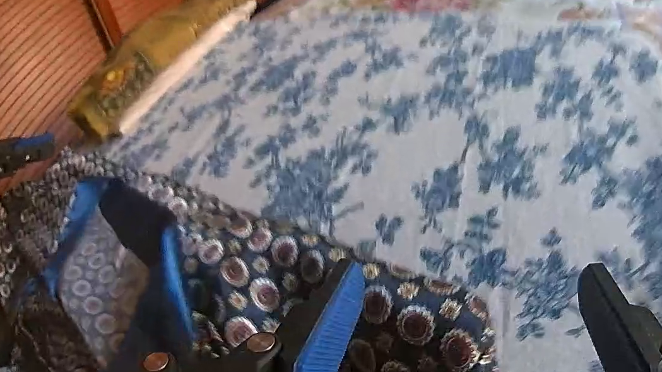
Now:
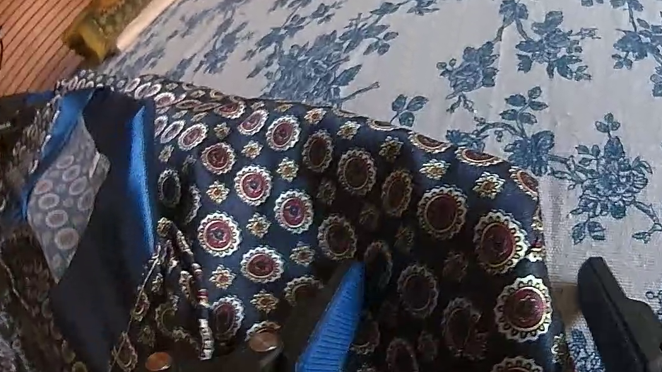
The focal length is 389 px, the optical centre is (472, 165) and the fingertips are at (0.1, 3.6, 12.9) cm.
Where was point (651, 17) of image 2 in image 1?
[599, 126]
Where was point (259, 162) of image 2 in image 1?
[268, 275]
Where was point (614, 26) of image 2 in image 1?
[564, 140]
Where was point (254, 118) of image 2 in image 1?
[260, 236]
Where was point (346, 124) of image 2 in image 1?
[335, 250]
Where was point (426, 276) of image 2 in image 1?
[403, 370]
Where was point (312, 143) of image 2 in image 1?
[308, 261]
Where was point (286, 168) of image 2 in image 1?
[289, 281]
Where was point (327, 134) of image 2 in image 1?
[320, 255]
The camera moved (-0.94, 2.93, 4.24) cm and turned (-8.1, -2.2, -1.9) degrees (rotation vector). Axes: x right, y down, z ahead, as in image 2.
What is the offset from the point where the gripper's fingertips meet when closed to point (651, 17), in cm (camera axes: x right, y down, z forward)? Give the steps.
In image 1: (599, 126)
Lens distortion: too large to triangulate
Estimated depth ≈ 20.1 cm
Right of the camera ≈ 10.6 cm
Down from the camera ≈ -8.8 cm
From the fingertips = (right, down, depth) - fingertips = (10.6, -8.8, 20.1) - (0.1, 3.6, 12.9) = (10.5, -12.4, 7.2) cm
Is that point where the fingertips would close? no
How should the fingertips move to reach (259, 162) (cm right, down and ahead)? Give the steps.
In image 1: (268, 275)
Lens distortion: too large to triangulate
Estimated depth ≈ 13.6 cm
Right of the camera ≈ -8.3 cm
Down from the camera ≈ -0.1 cm
From the fingertips = (right, down, depth) - fingertips = (-8.3, -0.1, 13.6) - (0.1, 3.6, 12.9) = (-8.4, -3.7, 0.7) cm
Is that point where the fingertips would close? no
